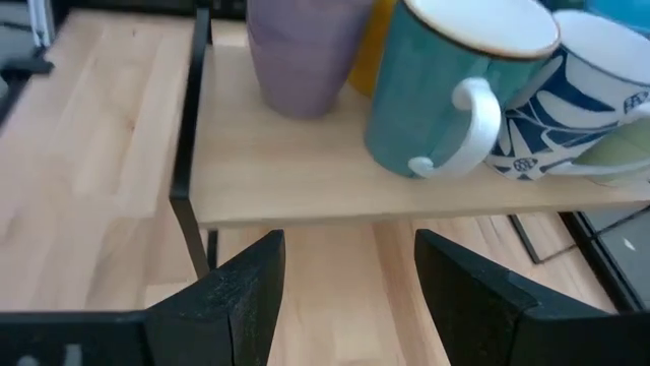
Q: would 10 cm of forward travel leave the gripper short of the handle near 472,96
A: nope
Q: How far up or down in the gripper frame must the TCP shift to be aligned with the ribbed lavender mug near 306,32? Use cm. A rough figure will do.
A: up 7 cm
Q: the shelf board near 285,172 less than 30 cm from the end effector fingertips
A: yep
Q: In the end effector's frame, what is the left/right and up/down move toward the handle near 472,96? Use cm. A rough figure will do.
A: right 7 cm and up 4 cm
Q: Which way should the end effector shift to line up with the ribbed lavender mug near 306,32, left or right?
A: left
Q: would 30 cm of forward travel leave the gripper short of the ribbed lavender mug near 306,32
A: nope
